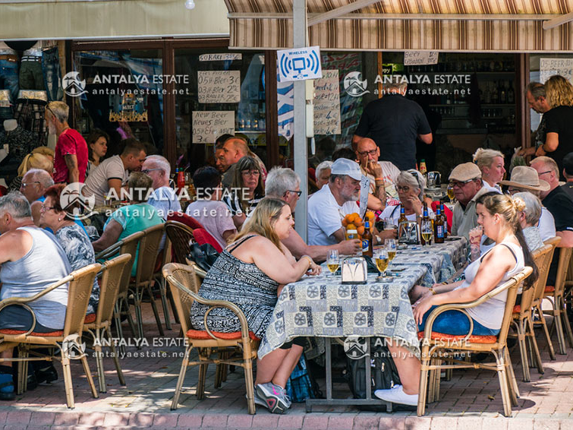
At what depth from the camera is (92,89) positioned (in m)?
22.4

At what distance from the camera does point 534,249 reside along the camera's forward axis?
1222 centimetres

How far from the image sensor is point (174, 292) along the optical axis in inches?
429

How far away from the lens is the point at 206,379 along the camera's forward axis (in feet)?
41.0

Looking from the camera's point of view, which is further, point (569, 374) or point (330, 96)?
point (330, 96)

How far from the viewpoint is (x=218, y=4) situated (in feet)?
61.7

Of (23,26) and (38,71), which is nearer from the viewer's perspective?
(23,26)

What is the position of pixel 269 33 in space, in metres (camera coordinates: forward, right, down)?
(16.96, -0.16, -1.69)

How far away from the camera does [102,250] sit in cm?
1482

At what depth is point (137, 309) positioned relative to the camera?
48.6ft

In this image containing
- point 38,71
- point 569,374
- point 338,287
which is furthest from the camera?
point 38,71

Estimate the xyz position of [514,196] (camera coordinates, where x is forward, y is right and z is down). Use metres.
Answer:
(12.20, 1.53, -0.12)

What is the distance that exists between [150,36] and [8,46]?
335 centimetres

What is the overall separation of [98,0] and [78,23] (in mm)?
319

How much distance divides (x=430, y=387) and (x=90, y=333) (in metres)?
2.36

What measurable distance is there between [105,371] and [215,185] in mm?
2487

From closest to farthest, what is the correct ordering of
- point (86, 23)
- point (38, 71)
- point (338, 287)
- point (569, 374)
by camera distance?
point (338, 287), point (569, 374), point (86, 23), point (38, 71)

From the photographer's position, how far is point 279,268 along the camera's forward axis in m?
10.7

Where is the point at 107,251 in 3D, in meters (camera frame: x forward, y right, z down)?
(13.94, -1.37, 0.28)

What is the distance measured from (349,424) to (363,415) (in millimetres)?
145

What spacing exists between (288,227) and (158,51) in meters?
11.2

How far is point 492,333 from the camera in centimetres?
1022
